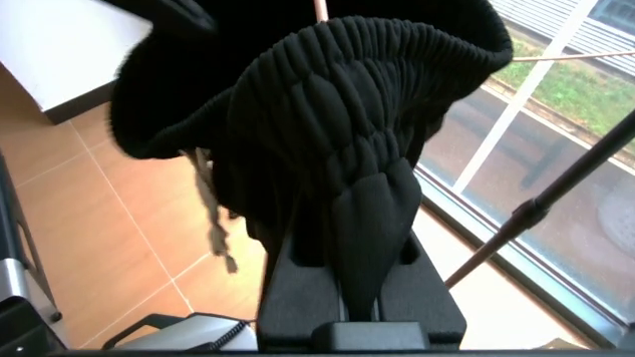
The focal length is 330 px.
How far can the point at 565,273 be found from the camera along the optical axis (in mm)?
1183

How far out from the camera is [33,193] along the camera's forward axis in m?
1.473

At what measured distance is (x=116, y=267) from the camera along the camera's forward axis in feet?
4.203

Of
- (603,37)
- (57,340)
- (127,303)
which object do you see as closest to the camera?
(57,340)

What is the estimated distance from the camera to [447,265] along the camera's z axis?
4.189 ft

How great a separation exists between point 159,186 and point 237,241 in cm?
49.4

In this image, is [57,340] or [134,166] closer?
[57,340]

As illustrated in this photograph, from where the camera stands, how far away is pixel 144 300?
47.74 inches

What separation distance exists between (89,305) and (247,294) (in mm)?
583

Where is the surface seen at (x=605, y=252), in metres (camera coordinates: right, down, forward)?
(0.902, 0.231, 1.012)

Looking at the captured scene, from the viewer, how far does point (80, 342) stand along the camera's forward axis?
1.105 metres

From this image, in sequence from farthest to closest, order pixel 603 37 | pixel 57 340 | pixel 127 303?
1. pixel 127 303
2. pixel 603 37
3. pixel 57 340

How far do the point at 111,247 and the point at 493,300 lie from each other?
4.999ft

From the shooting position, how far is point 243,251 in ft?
4.322

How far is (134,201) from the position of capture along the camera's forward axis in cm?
146.5

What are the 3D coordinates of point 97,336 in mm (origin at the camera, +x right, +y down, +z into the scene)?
(-776, 558, 1129)

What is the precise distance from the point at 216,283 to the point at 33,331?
37.07 inches

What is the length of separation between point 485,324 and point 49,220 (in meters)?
1.823

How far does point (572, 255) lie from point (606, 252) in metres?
0.127

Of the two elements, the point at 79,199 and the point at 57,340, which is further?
the point at 79,199

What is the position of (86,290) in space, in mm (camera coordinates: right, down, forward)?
(-881, 428, 1221)

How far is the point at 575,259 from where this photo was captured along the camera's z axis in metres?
1.124
